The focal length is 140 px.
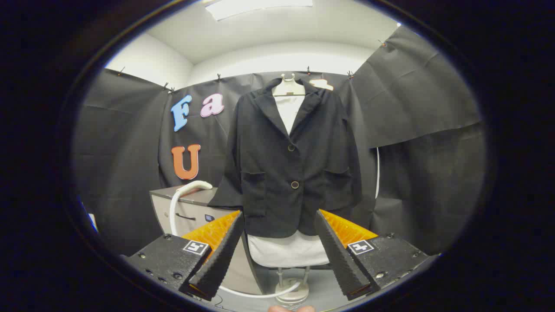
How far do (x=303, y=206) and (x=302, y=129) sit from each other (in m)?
0.27

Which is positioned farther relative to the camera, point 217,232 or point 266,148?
point 266,148

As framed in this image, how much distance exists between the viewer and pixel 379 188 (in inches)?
31.57

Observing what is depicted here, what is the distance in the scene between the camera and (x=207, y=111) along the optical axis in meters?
0.90

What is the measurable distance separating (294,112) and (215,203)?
433mm

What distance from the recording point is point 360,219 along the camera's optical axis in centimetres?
79.7

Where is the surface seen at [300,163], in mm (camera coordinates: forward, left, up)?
(404, -55, -18)

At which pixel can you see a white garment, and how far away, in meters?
[288,249], 0.365 meters

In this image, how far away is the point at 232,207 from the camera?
0.39 meters

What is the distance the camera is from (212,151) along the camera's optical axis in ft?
2.93

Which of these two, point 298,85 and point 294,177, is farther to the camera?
point 298,85

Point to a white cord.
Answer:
[269,296]

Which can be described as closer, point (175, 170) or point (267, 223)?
point (267, 223)

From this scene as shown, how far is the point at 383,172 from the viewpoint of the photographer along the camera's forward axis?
759 mm

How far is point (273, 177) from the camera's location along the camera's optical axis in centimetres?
40.0

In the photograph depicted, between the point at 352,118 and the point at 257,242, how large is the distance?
1038 mm

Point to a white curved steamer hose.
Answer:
(173, 212)

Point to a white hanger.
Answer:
(288,88)

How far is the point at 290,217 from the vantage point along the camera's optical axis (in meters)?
0.37

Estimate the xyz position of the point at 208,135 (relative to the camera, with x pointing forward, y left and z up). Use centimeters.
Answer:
(89.3, 52.0, 18.3)

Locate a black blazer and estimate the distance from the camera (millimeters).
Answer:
(288, 160), 408 millimeters

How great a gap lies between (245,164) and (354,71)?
1302 millimetres
